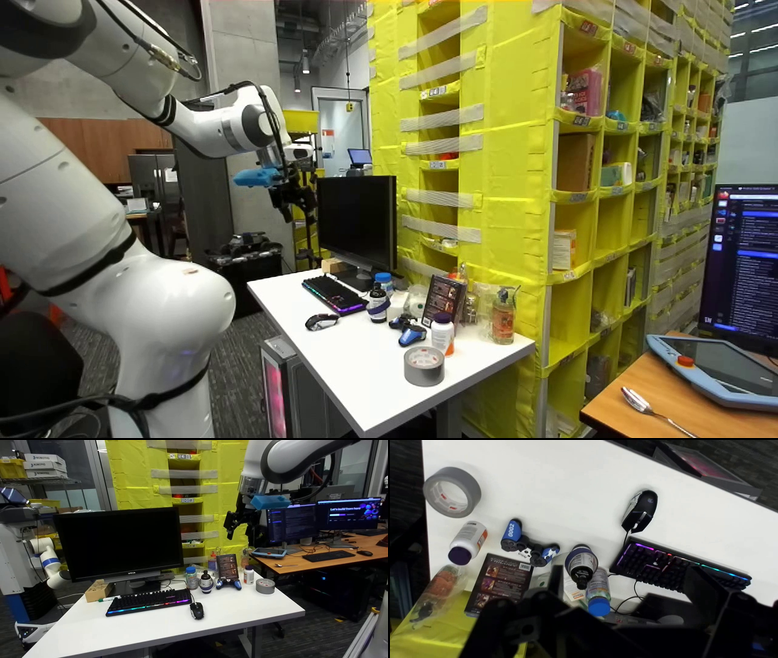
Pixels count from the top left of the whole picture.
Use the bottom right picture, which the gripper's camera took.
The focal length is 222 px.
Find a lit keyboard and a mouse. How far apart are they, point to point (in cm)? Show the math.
Lit keyboard: at (656, 563), depth: about 65.2 cm
Mouse: at (648, 505), depth: about 51.3 cm
Difference across the image: about 15.9 cm
Depth difference = 65.2 - 51.3 = 13.9 cm
Distance = sqrt(difference across the image^2 + depth difference^2) = sqrt(15.9^2 + 13.9^2) = 21.1 cm
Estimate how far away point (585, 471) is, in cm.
49.2
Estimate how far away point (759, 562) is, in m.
0.688
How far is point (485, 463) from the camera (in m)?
0.478
